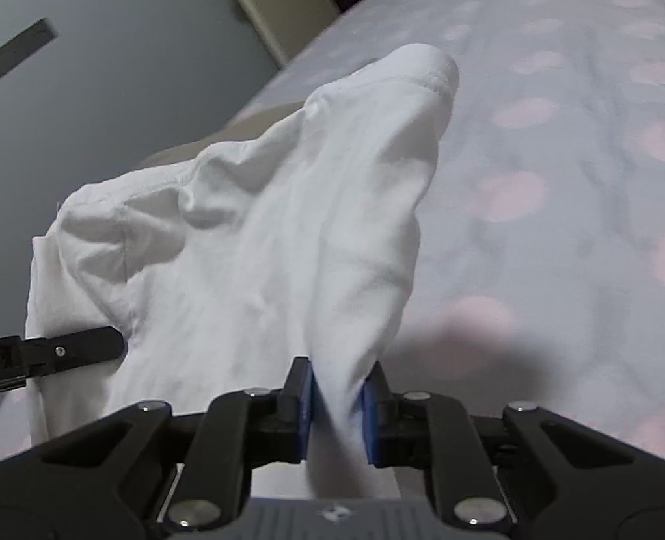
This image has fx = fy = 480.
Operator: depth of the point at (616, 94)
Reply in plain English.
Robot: The image puts the point at (616, 94) at a depth of 415 millimetres.
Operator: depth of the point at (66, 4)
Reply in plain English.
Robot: The image puts the point at (66, 4) at a depth of 1345 millimetres.
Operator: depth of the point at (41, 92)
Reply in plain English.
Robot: The image puts the point at (41, 92) at a depth of 1321 millimetres.
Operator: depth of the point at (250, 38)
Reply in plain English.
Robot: The image puts the point at (250, 38) at a depth of 2035 millimetres.
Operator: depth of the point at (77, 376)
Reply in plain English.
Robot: The image puts the point at (77, 376) at a depth of 201 millimetres.
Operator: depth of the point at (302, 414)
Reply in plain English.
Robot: The image puts the point at (302, 414) at a depth of 100 millimetres.
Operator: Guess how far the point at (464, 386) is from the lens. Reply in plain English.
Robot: The point at (464, 386) appears at a camera distance of 280 millimetres.
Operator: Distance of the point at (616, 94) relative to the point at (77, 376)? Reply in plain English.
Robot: The point at (77, 376) and the point at (616, 94) are 516 millimetres apart.
